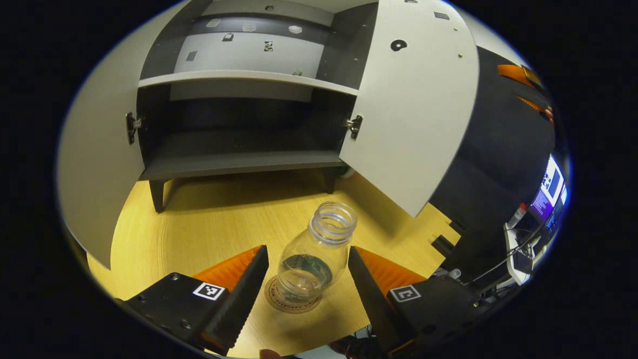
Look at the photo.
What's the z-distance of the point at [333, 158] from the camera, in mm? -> About 389 millimeters
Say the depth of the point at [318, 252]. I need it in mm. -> About 120 millimeters
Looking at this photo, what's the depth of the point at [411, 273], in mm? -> About 90 millimeters
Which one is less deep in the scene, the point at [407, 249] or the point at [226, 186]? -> The point at [407, 249]
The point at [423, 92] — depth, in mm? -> About 207 millimeters
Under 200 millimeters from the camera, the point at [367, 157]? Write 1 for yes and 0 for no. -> 0
